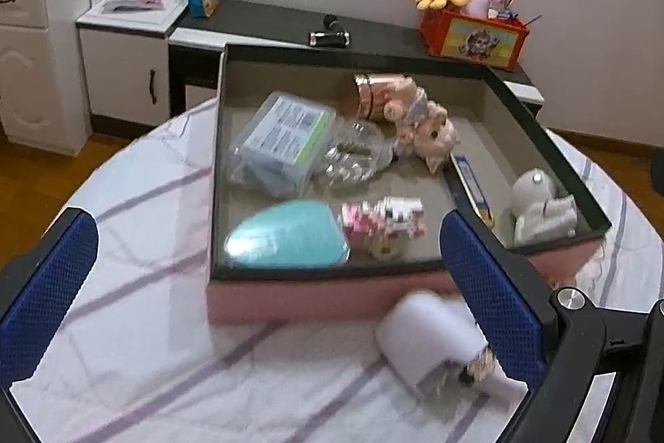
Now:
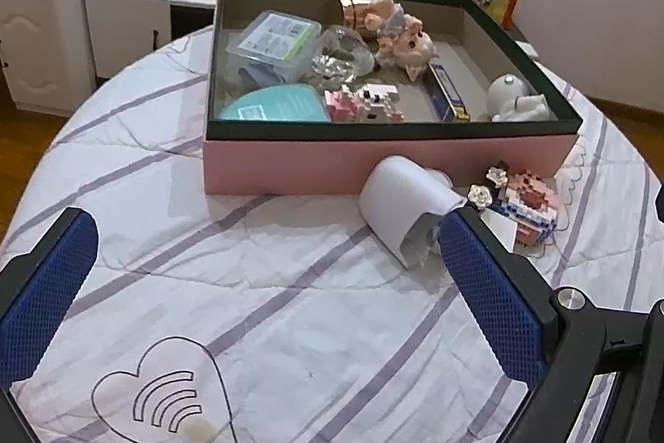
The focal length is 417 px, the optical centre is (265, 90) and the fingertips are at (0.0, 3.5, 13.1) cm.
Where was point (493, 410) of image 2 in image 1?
out of view
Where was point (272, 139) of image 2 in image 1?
[285, 281]
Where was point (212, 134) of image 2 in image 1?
[219, 275]
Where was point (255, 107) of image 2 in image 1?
[266, 238]
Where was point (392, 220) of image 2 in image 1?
[410, 361]
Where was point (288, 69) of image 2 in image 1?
[300, 172]
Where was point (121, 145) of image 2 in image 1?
[112, 261]
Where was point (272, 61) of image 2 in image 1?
[281, 164]
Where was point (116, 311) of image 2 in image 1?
out of view
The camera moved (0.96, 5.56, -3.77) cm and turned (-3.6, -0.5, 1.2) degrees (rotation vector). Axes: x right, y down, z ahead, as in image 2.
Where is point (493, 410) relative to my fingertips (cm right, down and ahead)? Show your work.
Same point in image 1: out of view, so can't triangulate
Depth: about 14.0 cm
Right of the camera: about 11.6 cm
Down from the camera: about 16.3 cm
Offset = (right, down, depth) - fingertips = (11.6, 16.3, 14.0) - (0.0, 3.5, 13.1) = (11.6, 12.8, 0.9) cm
Between the fingers? no
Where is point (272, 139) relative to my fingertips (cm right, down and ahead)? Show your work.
Same point in image 1: (285, 281)
Lens distortion: too large to triangulate
Depth: about 23.5 cm
Right of the camera = (x - centre x) * depth / focal length = (272 - 265) * 23.5 / 417 = 0.4 cm
Down from the camera = (y - centre y) * depth / focal length = (139 - 90) * 23.5 / 417 = 2.8 cm
Offset = (right, down, depth) - fingertips = (0.4, 2.8, 23.5) - (0.0, 3.5, 13.1) = (0.4, -0.7, 10.4) cm
Between the fingers? no
